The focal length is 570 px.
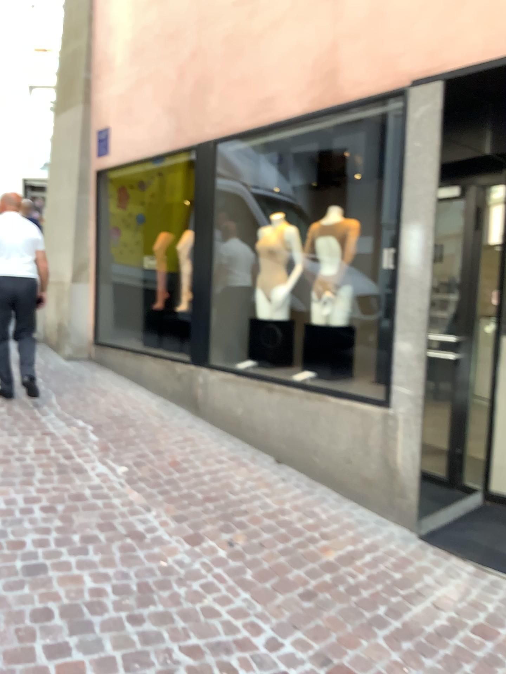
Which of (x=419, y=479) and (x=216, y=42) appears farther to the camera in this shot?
(x=216, y=42)

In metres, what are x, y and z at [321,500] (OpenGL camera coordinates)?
(0.41, -1.01, -3.47)

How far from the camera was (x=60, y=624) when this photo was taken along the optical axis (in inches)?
84.1

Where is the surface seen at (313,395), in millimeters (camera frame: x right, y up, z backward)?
(398, -401, -3805)

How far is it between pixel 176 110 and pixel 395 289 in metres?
2.68

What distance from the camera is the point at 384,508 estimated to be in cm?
334

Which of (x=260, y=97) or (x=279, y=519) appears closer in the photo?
(x=279, y=519)

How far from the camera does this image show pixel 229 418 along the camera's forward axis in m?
4.43

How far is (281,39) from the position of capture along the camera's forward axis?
3.91 meters

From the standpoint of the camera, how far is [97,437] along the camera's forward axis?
4055 millimetres

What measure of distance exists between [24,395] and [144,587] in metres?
2.68

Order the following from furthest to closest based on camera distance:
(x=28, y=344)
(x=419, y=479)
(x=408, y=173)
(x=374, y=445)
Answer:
(x=28, y=344) > (x=419, y=479) > (x=374, y=445) > (x=408, y=173)

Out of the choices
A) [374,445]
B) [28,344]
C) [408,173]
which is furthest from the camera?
[28,344]

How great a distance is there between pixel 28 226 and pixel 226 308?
1.72 metres

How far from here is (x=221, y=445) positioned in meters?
4.19

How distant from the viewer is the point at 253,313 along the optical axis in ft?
15.8

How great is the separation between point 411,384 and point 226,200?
231 centimetres

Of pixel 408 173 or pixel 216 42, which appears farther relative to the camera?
pixel 216 42

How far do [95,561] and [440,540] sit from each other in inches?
73.0

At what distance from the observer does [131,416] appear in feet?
15.0

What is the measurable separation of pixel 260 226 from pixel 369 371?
4.79 ft

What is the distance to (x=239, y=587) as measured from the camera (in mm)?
2543

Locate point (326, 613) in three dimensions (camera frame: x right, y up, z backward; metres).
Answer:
(0.31, -1.19, -2.44)
